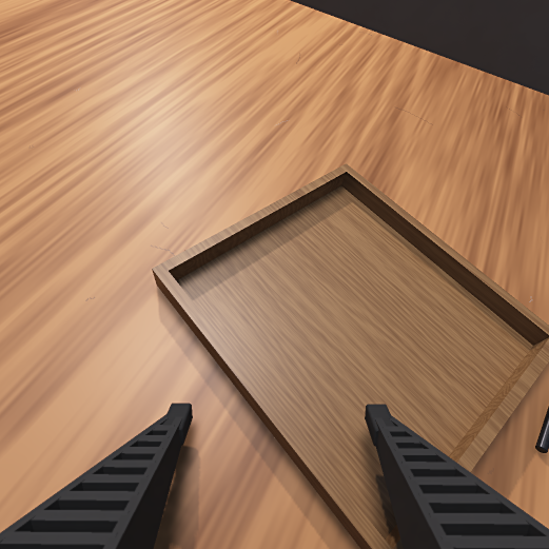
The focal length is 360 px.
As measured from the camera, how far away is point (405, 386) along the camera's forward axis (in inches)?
6.41

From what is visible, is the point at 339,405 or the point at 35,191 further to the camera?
the point at 35,191

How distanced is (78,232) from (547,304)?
0.26m

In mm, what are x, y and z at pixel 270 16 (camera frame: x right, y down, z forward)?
(-4, -257, 359)

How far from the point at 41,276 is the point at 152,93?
165 millimetres

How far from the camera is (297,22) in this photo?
0.36m

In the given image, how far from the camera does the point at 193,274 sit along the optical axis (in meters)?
0.18

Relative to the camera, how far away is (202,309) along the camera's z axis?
172 millimetres

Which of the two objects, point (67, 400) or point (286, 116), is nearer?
point (67, 400)

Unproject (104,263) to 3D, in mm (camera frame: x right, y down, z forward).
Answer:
(-86, -5, 182)

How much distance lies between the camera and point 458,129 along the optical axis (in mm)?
289

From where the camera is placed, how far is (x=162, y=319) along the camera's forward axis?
0.556 feet

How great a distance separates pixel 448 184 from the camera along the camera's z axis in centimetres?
24.9

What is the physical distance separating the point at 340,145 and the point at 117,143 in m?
0.15

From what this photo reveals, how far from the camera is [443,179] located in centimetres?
25.2

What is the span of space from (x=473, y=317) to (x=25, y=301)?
221mm

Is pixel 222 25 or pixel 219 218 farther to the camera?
pixel 222 25
